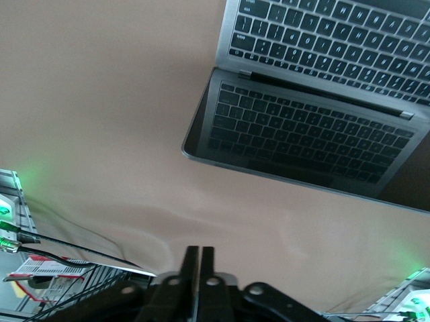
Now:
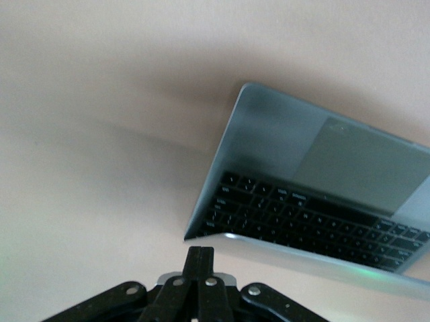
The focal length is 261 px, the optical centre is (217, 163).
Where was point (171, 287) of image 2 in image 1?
on the gripper
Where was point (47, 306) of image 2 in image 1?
[97, 171]
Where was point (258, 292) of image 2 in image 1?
on the gripper
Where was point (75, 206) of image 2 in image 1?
[109, 34]
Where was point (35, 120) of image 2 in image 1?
out of view
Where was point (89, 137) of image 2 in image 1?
out of view
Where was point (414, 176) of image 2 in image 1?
out of view
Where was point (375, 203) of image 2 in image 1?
out of view
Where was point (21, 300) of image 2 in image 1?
[75, 163]
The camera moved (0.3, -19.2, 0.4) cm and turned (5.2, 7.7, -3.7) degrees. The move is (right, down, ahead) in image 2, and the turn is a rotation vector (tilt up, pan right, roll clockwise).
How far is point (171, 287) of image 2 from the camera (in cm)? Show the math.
In image 1: it moves with the camera, so can't triangulate
Depth ~ 11.3 cm
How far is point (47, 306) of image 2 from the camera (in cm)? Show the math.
In image 1: (97, 171)
Lens distortion: small
Without the rotation = (97, 171) rotated by (-5.2, -7.7, 3.7) degrees = (49, 187)
Parallax in y = 187 - 306 = -119 px
Pixels from centre = 187 - 163 = 24 px
Depth = (focal length * move down - pixels from centre * move ahead) / parallax = (261 * (-19.2) - 24 * 0.4) / (-119) = (-5011.2 - 9.6) / (-119) = -5020.8 / (-119) = 42.2 cm
